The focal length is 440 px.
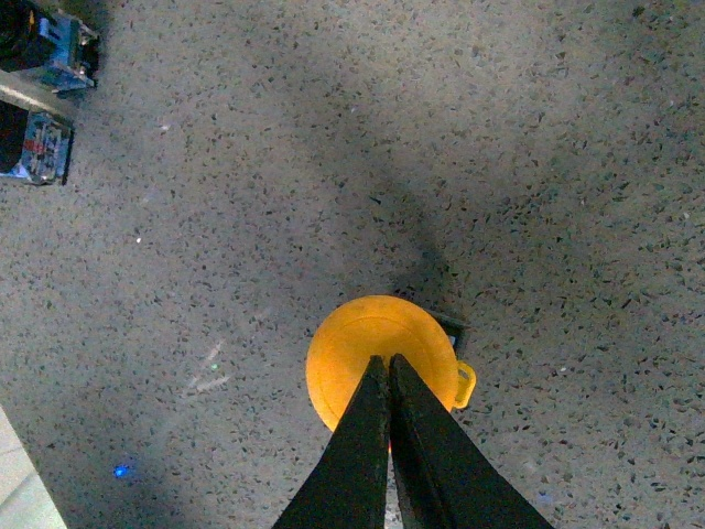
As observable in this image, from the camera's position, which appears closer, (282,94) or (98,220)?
(282,94)

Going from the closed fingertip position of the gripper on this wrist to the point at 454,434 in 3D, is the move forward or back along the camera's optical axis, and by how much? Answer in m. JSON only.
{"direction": "back", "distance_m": 0.028}

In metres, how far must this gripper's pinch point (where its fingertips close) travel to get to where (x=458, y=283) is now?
0.08

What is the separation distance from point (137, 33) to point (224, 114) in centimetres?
7.6

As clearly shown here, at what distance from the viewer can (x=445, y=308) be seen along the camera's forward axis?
0.17m

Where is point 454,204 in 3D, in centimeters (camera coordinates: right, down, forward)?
(4.1, -2.6, 17.6)

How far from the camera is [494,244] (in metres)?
0.17

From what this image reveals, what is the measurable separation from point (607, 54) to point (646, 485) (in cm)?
15.6

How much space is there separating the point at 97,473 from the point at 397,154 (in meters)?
0.21

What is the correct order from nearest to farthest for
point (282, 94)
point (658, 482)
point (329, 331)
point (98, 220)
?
point (329, 331) → point (658, 482) → point (282, 94) → point (98, 220)

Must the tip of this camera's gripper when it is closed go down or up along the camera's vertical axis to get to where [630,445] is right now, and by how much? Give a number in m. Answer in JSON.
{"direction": "down", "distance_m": 0.040}

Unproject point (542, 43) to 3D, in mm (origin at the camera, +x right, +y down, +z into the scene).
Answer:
(74, -88, 169)

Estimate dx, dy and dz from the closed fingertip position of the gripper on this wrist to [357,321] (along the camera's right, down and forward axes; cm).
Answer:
(-0.7, -1.0, 0.6)

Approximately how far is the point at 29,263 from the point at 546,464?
0.28 meters

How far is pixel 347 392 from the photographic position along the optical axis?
0.344 feet

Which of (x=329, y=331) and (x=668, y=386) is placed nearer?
(x=329, y=331)

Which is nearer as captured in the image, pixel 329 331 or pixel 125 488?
pixel 329 331

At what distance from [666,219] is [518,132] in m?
0.06

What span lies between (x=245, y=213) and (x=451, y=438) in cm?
15.8

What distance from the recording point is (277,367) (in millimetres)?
195

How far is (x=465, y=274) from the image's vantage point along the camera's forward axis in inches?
6.83

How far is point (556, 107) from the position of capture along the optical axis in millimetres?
167

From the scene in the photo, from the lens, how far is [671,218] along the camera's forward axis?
6.05 inches

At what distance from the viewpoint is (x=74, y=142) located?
0.783ft

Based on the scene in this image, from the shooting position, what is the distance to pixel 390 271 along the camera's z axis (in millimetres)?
183

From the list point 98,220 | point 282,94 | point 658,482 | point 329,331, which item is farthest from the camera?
point 98,220

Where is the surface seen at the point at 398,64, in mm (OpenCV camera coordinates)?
(19, -87, 186)
